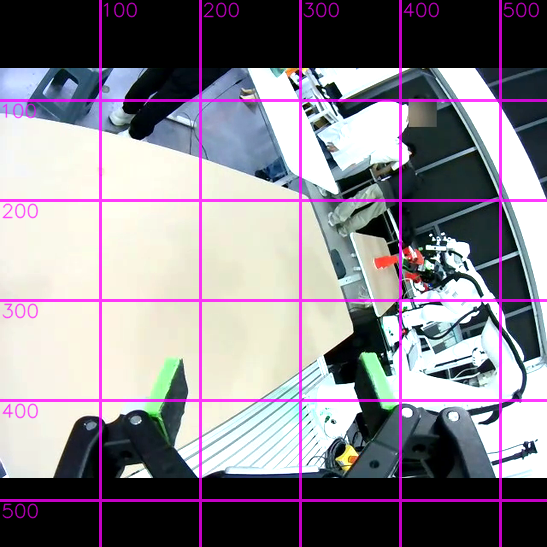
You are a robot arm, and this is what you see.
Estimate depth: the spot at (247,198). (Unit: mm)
Its depth is about 855 millimeters.
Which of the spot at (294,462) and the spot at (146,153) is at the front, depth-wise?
The spot at (146,153), I think.
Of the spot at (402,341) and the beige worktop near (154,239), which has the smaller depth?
The beige worktop near (154,239) is the nearer one.
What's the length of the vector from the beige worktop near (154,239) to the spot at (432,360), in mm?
Somewhere around 3267 millimeters.
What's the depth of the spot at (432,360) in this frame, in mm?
I'd estimate 2973 millimeters.
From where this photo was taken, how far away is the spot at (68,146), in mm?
I'd say 422 millimeters.
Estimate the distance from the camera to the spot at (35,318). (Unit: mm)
The depth is 320 millimeters.
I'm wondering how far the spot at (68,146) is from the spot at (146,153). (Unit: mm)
They're about 182 millimeters apart.
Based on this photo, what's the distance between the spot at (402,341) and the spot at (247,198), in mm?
Approximately 1941 millimeters.
